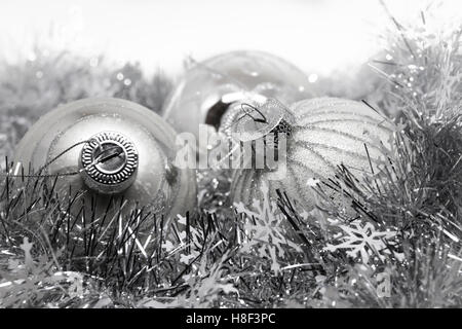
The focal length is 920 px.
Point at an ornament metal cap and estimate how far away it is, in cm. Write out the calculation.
Location: (257, 118)
Edge pixels: (222, 123), (292, 114)
Size in the image = sqrt((292 - 222)^2 + (123 - 114)^2) = 71 px
Actual size ≈ 2.6 cm
Depth = focal length * actual size / size in the image = 920 * 2.6 / 71 = 33.7 cm
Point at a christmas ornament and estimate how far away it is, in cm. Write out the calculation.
Location: (110, 156)
Edge pixels: (28, 132), (194, 181)
Size in the image = sqrt((194 - 28)^2 + (181 - 132)^2) = 173 px
Actual size ≈ 6.7 cm
Depth = focal length * actual size / size in the image = 920 * 6.7 / 173 = 35.6 cm
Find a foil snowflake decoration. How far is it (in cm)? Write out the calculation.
Location: (362, 242)
Edge pixels: (328, 244), (390, 242)
Size in the image = sqrt((390 - 328)^2 + (244 - 242)^2) = 62 px
Actual size ≈ 2.1 cm
Depth = focal length * actual size / size in the image = 920 * 2.1 / 62 = 31.2 cm
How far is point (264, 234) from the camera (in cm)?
31.9
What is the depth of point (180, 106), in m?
0.44
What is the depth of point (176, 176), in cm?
36.8
